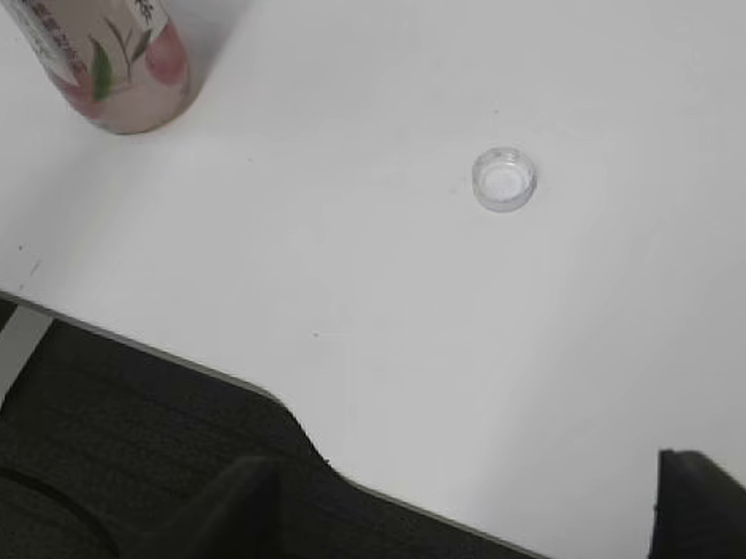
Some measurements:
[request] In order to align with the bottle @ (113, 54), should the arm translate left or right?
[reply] Left!
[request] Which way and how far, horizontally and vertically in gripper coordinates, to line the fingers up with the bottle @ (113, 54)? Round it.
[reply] Shift 6 in left and 2 in up.
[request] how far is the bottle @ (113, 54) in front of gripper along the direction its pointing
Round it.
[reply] Around 11 in forward.
